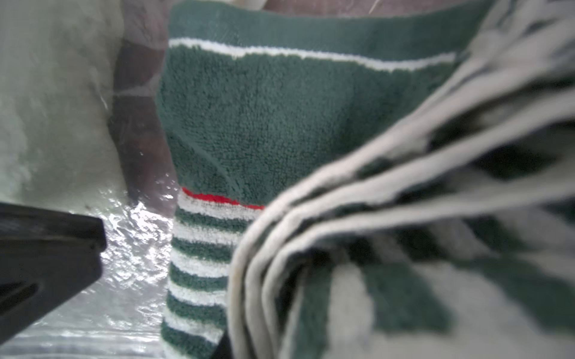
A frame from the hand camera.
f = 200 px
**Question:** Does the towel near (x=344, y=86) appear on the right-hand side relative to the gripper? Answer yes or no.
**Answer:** yes

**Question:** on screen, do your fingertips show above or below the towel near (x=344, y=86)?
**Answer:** The fingertips appear below the towel near (x=344, y=86) in the image.

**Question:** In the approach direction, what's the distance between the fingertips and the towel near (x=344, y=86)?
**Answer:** About 0.018 m, forward only.

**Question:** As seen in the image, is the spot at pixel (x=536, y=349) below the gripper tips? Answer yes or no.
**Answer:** Yes.

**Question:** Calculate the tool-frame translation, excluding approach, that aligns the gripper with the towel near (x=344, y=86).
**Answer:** It's 0.022 m right and 0.084 m up.

